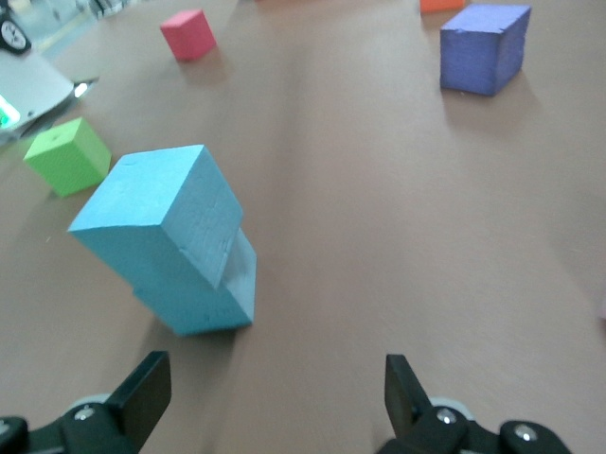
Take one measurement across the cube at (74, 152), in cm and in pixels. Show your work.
Actual size ≈ 8.1 cm
Opposite edges: (46, 181), (95, 133)
Size in the image = √((95 - 46)² + (181 - 133)²) = 69 px
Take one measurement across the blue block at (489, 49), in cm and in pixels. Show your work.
Actual size ≈ 8.1 cm
Opposite edges: (442, 48), (523, 50)
Size in the image = √((523 - 442)² + (50 - 48)²) = 81 px
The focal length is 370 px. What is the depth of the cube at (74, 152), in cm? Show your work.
Distance from the camera = focal length · actual size / size in the image = 370 · 8.1 / 69 = 43.4 cm
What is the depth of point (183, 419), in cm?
22.6
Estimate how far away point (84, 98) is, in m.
0.682
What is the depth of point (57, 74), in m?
0.688
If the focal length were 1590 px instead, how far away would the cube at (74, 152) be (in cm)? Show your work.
Distance from the camera = focal length · actual size / size in the image = 1590 · 8.1 / 69 = 186.7 cm
